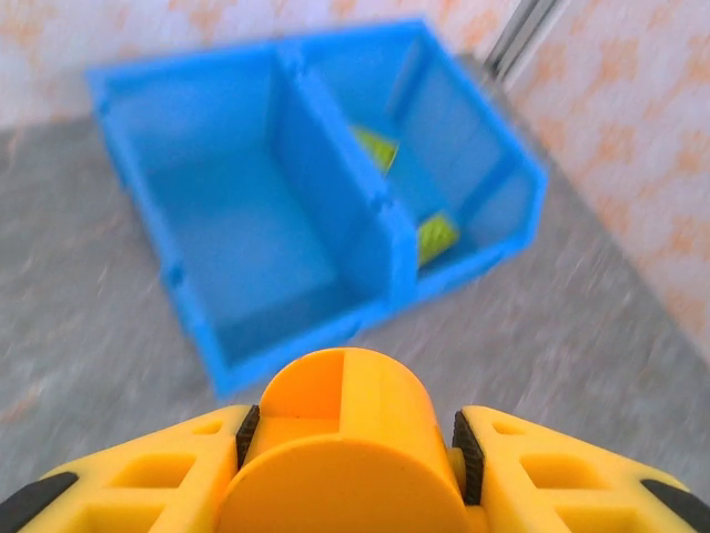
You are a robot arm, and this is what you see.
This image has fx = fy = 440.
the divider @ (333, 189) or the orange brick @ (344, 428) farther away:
the divider
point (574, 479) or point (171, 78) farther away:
point (171, 78)
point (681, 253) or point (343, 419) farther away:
point (681, 253)
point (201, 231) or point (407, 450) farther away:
point (201, 231)
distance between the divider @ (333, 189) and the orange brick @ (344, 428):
30.4 centimeters
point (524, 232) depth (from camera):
39.6 centimeters
